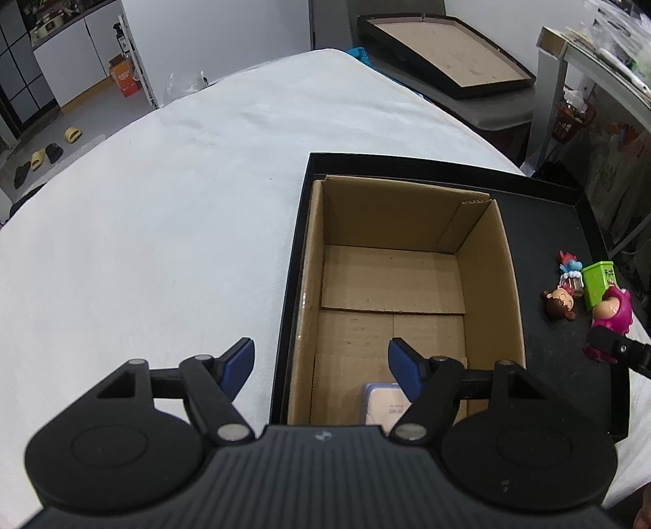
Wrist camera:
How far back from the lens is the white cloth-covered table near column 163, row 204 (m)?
Somewhere near 0.368 m.
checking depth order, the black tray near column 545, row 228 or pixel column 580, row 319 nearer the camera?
Pixel column 580, row 319 is nearer.
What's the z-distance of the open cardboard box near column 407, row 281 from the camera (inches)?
The camera is 11.3 in from the open cardboard box near column 407, row 281.
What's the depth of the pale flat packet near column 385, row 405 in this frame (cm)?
Around 19.7 cm.
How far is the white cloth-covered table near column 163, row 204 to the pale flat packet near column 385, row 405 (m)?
Looks like 0.365 m.
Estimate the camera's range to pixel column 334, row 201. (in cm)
24.8 cm or so.
